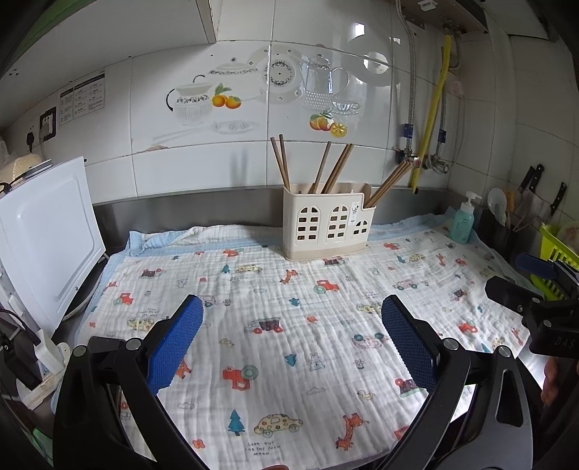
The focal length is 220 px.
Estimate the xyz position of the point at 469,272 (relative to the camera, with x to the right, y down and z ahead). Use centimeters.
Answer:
(43.4, 9.4, 41.0)

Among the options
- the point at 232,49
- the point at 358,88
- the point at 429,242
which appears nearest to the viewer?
the point at 232,49

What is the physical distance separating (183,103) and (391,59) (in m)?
0.548

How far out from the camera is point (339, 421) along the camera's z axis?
174 millimetres

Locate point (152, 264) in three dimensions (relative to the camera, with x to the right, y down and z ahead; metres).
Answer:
(-0.290, 0.065, 0.396)

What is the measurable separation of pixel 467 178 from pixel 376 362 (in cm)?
69.3

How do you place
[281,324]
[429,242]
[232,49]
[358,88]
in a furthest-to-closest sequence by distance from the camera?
[429,242] → [358,88] → [232,49] → [281,324]

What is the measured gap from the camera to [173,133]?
1.348 feet

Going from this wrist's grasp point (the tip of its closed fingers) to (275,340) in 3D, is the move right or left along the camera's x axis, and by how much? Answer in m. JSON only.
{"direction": "left", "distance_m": 0.022}

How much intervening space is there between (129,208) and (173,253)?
174 mm

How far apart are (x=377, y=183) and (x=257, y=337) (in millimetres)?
519

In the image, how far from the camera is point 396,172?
1.201ft

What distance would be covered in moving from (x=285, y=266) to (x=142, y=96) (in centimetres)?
50.2

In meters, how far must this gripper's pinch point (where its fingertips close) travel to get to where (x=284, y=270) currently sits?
0.291

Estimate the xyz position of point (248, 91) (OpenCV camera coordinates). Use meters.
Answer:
(-0.096, -0.312, 0.411)

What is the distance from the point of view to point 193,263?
41.9cm

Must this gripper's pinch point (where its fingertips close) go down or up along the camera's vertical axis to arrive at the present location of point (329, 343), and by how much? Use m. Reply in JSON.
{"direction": "down", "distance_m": 0.116}

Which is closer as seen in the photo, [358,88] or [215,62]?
[215,62]

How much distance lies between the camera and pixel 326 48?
39.2 cm

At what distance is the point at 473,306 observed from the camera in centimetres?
31.2

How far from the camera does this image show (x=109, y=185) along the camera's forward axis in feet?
1.350

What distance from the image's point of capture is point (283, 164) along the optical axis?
1.351 feet

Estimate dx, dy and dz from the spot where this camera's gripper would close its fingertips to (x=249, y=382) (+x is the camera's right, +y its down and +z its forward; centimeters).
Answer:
(-5.1, 14.2, 8.8)

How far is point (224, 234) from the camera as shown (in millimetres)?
492

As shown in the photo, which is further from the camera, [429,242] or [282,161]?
[429,242]

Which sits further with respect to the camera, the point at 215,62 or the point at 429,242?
the point at 429,242

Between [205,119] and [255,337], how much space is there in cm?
44.1
